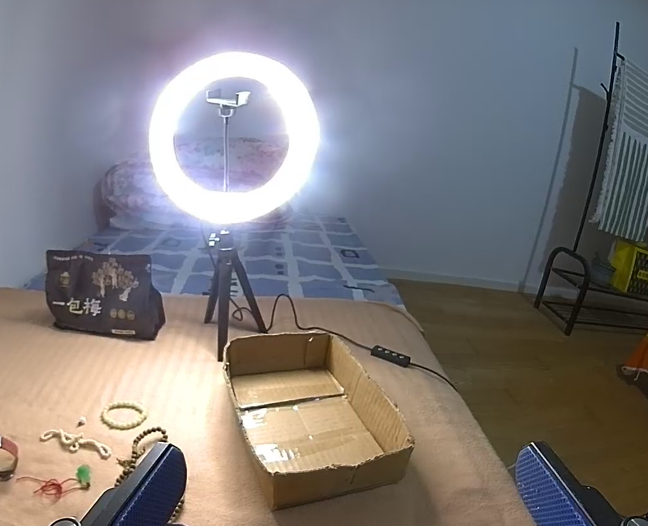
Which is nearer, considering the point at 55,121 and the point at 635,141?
the point at 55,121

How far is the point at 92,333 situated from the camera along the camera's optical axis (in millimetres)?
616

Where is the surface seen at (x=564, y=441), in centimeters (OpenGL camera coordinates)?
(70.8, -50.1, -90.9)

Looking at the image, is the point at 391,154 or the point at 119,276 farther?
the point at 391,154

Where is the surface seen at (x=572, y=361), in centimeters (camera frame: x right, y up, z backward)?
(105.1, -38.0, -138.6)

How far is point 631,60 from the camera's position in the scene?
1.362 m

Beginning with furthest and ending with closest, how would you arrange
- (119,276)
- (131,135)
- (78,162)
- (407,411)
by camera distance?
1. (131,135)
2. (78,162)
3. (119,276)
4. (407,411)

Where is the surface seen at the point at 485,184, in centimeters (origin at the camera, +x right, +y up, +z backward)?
(83.0, 43.6, -191.7)

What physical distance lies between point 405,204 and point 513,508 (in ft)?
5.502

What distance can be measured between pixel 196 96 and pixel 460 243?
5.694ft

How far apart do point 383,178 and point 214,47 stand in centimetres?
102.0

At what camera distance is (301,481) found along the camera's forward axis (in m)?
0.325

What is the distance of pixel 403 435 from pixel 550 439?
0.833m

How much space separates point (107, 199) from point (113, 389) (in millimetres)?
978

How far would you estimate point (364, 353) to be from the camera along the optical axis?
2.184ft

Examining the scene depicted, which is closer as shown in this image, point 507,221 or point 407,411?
point 407,411

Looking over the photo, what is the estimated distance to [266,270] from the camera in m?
1.052

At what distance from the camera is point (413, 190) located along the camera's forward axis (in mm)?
1897

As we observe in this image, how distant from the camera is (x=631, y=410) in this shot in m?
1.057

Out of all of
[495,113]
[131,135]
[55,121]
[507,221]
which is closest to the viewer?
[55,121]

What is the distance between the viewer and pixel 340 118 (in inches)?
68.75

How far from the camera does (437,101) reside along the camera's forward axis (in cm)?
175.6

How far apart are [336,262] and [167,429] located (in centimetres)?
81.4
